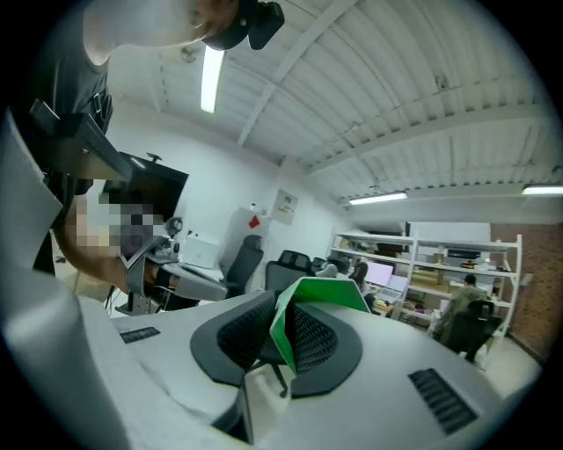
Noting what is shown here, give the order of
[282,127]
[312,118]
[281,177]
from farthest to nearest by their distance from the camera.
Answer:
[281,177] → [282,127] → [312,118]

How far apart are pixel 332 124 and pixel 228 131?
290.0 cm

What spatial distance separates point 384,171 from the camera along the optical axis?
320.0cm

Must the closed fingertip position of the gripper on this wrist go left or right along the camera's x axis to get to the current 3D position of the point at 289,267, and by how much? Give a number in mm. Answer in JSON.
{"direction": "right", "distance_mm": 188}

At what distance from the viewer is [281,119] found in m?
2.777

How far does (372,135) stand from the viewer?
89.74 inches

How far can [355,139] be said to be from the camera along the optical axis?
2.598 metres

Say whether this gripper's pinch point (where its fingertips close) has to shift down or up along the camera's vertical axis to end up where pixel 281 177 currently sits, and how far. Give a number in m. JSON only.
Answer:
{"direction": "up", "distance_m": 1.515}

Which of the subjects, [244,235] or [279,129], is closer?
[244,235]

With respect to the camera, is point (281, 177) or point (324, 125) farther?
point (281, 177)

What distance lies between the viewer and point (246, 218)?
2577 mm

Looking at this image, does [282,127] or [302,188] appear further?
[302,188]

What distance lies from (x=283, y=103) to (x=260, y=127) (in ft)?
3.575

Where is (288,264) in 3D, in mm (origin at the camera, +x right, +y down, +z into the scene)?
(157, 544, 1796)

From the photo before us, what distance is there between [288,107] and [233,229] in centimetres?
291.6

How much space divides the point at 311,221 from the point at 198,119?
15.913ft

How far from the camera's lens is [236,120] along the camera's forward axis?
303.3 centimetres

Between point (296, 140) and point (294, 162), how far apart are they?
751mm

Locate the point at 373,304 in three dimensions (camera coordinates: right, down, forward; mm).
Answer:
(1814, 1478, 1947)

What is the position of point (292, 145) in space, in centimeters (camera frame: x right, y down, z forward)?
(48.0, -246.7, 367.1)

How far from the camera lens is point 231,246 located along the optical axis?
2.441 metres

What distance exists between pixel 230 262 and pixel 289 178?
2949 mm

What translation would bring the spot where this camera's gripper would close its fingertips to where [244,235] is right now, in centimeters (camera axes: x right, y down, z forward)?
(-63.4, 12.7, 244.6)

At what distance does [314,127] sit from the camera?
9.030 feet

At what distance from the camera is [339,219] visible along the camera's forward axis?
5.769 metres

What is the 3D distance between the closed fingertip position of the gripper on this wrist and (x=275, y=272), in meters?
1.756

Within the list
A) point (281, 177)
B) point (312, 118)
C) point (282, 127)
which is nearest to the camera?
point (312, 118)
